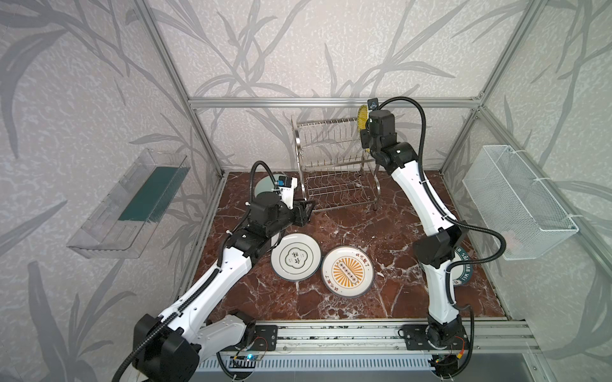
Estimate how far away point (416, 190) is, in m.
0.563
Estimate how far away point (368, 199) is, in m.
1.064
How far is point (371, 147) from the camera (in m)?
0.654
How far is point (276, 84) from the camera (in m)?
0.930
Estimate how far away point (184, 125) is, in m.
0.976
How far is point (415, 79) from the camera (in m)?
0.922
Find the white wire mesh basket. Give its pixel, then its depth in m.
(512, 219), 0.807 m
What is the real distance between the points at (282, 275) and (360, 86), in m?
0.796
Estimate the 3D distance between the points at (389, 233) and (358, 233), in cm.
13.0
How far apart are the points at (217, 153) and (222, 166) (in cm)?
8.2
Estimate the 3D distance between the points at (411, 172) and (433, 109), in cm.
60.9
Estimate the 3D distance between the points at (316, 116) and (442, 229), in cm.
72.6
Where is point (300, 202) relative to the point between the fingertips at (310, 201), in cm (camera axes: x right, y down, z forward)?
-2.4, -0.2, -8.1
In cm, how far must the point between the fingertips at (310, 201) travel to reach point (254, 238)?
24.7
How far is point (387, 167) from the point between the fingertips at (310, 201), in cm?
26.9
